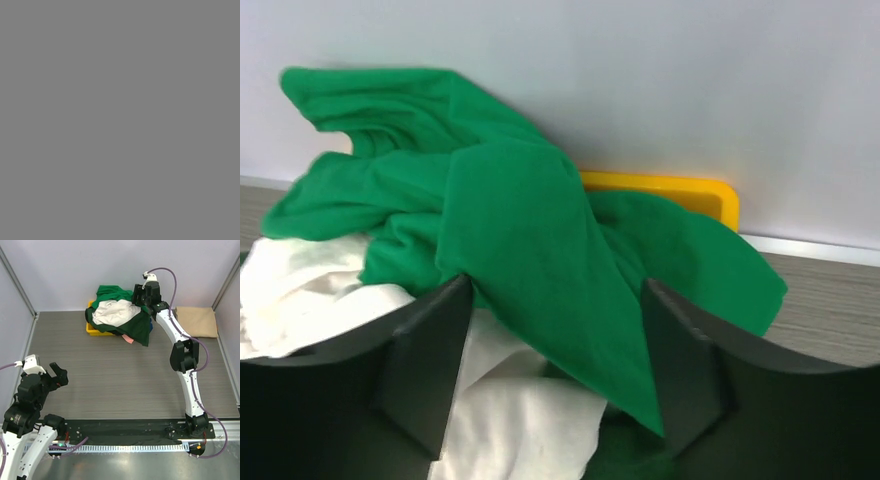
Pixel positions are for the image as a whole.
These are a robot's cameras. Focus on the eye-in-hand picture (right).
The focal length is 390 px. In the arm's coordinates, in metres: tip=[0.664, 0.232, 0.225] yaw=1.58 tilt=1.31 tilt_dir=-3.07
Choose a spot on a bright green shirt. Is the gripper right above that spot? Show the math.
Bright green shirt: pixel (511, 200)
Spot straight below the gripper: (561, 296)
Error right in the picture: about -0.019 m
Error up in the picture: about 0.038 m
Picture right, in the arm's axes = (cos(yaw), sin(yaw)) = (cos(1.58), sin(1.58)) = (-0.009, 1.000)
Picture up, in the arm's axes = (-sin(yaw), cos(yaw)) = (-1.000, -0.009)
Move = error right * picture right + error up * picture up = -0.019 * (-0.009, 1.000) + 0.038 * (-1.000, -0.009) = (-0.038, -0.019) m
Goal = tip + move = (0.664, 0.232) + (-0.038, -0.019) = (0.626, 0.213) m
Length of the move = sqrt((-0.038)^2 + (-0.019)^2) = 0.042 m
Lined up (within 0.02 m)? 0.042 >= 0.02, so no
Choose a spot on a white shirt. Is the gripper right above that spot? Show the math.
White shirt: pixel (301, 290)
Spot straight below the gripper: (561, 296)
Error right in the picture: about -0.144 m
Error up in the picture: about 0.014 m
Picture right, in the arm's axes = (cos(yaw), sin(yaw)) = (cos(1.58), sin(1.58)) = (-0.009, 1.000)
Picture up, in the arm's axes = (-sin(yaw), cos(yaw)) = (-1.000, -0.009)
Move = error right * picture right + error up * picture up = -0.144 * (-0.009, 1.000) + 0.014 * (-1.000, -0.009) = (-0.013, -0.144) m
Goal = tip + move = (0.664, 0.232) + (-0.013, -0.144) = (0.651, 0.088) m
Length of the move = sqrt((-0.013)^2 + (-0.144)^2) = 0.145 m
Lined up (within 0.02 m)? 0.145 >= 0.02, so no
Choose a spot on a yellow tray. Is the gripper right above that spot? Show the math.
Yellow tray: pixel (665, 186)
Spot straight below the gripper: (561, 296)
Error right in the picture: about 0.052 m
Error up in the picture: about 0.112 m
Picture right, in the arm's axes = (cos(yaw), sin(yaw)) = (cos(1.58), sin(1.58)) = (-0.009, 1.000)
Picture up, in the arm's axes = (-sin(yaw), cos(yaw)) = (-1.000, -0.009)
Move = error right * picture right + error up * picture up = 0.052 * (-0.009, 1.000) + 0.112 * (-1.000, -0.009) = (-0.112, 0.051) m
Goal = tip + move = (0.664, 0.232) + (-0.112, 0.051) = (0.552, 0.283) m
Length of the move = sqrt((-0.112)^2 + 0.051^2) = 0.123 m
Lined up (within 0.02 m)? 0.123 >= 0.02, so no
